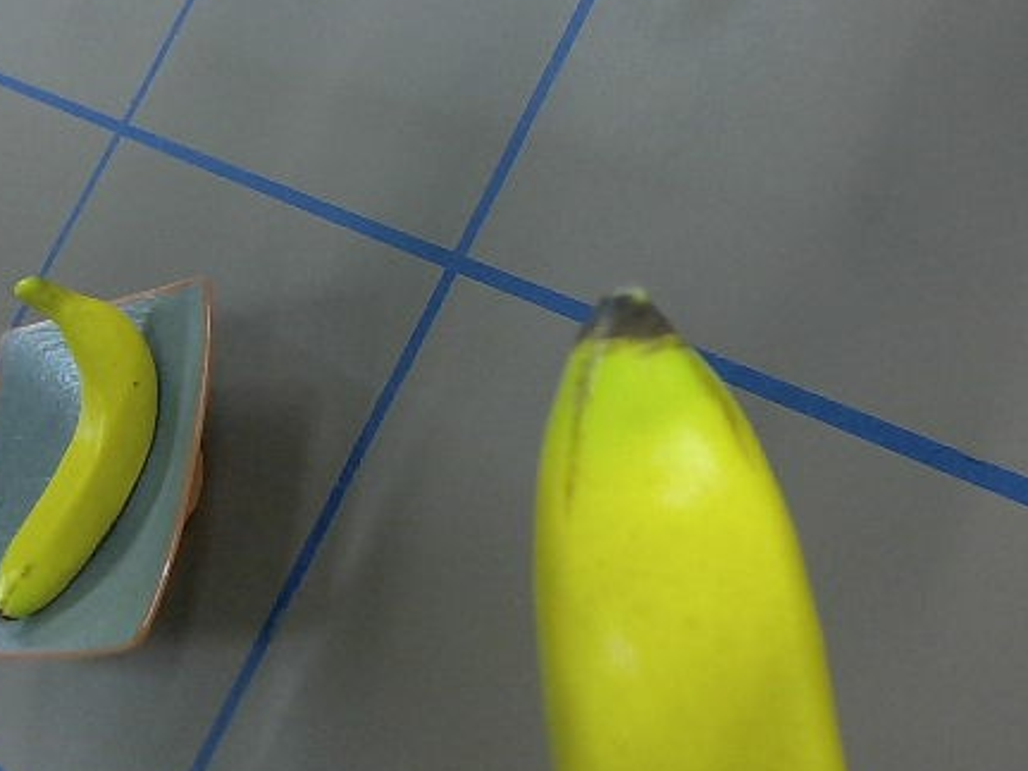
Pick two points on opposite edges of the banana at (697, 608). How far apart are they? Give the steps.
Physical size: about 3.4 cm
Edges: (537, 629), (809, 594)
Size in pixels = sqrt((809 - 537)^2 + (629 - 594)^2) = 274 px
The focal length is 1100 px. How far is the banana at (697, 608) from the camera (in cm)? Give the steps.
Distance = focal length * physical size / size in pixels = 1100 * 3.4 / 274 = 13.6 cm
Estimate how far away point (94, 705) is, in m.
0.651
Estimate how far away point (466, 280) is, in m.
0.604
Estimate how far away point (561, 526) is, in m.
0.137
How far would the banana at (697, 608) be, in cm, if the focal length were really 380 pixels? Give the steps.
Distance = focal length * physical size / size in pixels = 380 * 3.4 / 274 = 4.7 cm
